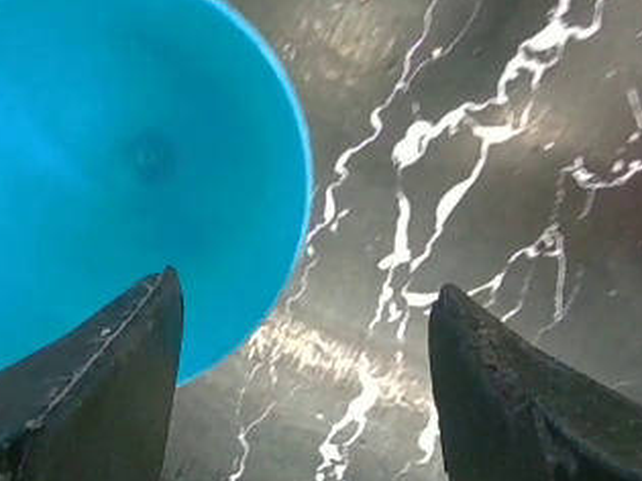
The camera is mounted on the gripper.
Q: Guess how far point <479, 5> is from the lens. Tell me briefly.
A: Along the camera's viewing axis, point <479, 5> is 12.5 inches out.
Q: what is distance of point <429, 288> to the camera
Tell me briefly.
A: Point <429, 288> appears at a camera distance of 13.1 inches.
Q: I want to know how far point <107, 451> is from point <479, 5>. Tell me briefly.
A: The distance of point <107, 451> from point <479, 5> is about 10.6 inches.
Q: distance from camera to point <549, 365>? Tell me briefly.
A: The camera sees point <549, 365> at a depth of 4.0 inches.
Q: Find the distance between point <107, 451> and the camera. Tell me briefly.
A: Point <107, 451> has a depth from the camera of 3.7 inches.
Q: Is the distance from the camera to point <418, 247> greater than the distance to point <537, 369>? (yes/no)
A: yes
